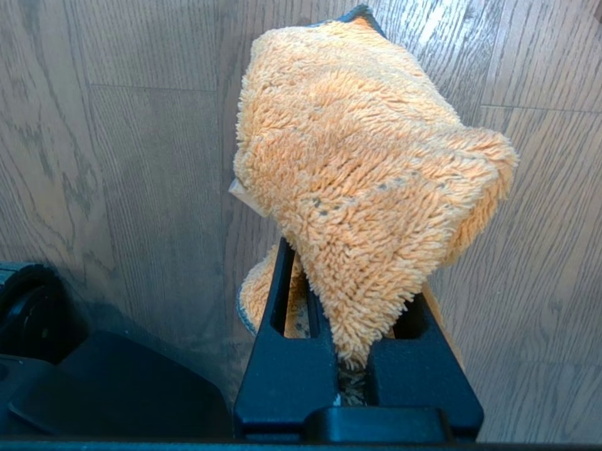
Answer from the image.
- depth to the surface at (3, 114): 40.6 centimeters
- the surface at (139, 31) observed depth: 37.0 centimeters
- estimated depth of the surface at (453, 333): 48.1 centimeters
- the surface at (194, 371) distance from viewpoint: 52.7 centimeters
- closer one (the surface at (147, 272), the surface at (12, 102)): The surface at (12, 102)
